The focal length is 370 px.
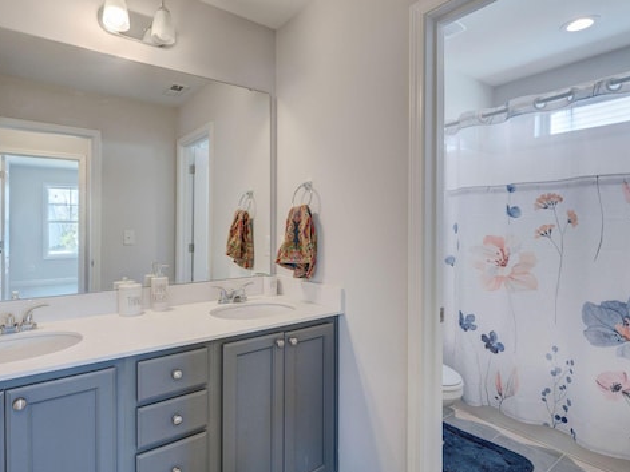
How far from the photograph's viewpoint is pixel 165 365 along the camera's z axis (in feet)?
4.10

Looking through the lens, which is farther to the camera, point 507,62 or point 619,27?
point 507,62

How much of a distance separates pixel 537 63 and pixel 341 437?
2.71m

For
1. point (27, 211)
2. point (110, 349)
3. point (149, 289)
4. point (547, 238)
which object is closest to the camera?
point (110, 349)

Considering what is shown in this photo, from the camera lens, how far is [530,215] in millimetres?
2240

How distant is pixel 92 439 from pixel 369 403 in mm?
1077

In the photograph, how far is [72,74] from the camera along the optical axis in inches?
60.9

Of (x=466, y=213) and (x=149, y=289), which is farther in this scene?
(x=466, y=213)

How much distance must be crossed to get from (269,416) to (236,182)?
1.21m

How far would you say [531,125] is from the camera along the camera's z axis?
7.41 ft

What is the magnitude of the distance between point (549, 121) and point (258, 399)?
215 cm

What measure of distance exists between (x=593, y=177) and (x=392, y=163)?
1.22 metres

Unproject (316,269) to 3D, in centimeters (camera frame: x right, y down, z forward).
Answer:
(0, 17, 192)

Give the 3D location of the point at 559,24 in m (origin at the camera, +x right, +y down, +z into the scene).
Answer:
(1.36, -1.18, 2.16)

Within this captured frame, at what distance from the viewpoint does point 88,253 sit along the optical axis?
1604 mm

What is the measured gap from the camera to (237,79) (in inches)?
79.4

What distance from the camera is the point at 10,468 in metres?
0.97

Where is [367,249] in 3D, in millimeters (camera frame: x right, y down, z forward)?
(224, 59, 1659)

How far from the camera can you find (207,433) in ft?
4.46

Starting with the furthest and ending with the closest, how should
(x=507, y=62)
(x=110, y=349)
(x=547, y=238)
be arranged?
(x=507, y=62) → (x=547, y=238) → (x=110, y=349)

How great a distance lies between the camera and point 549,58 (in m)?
2.57

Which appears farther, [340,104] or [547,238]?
[547,238]

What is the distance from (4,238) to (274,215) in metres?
1.27
